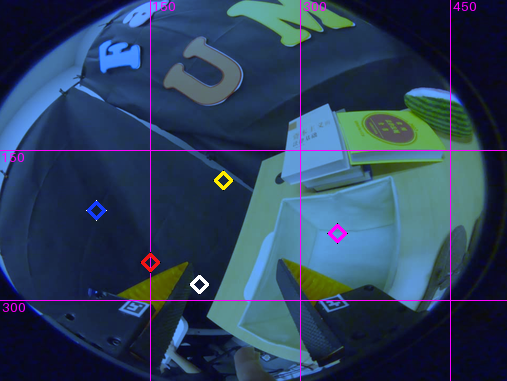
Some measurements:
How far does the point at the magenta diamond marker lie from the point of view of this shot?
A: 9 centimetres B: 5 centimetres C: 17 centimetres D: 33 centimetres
D: 33 centimetres
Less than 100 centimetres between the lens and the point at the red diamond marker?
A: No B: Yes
B: Yes
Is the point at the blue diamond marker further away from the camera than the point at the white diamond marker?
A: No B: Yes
A: No
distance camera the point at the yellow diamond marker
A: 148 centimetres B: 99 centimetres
B: 99 centimetres
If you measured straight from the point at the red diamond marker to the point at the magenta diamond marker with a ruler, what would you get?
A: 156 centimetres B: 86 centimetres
B: 86 centimetres
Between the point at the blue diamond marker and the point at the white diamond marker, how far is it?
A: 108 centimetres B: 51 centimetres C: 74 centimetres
C: 74 centimetres
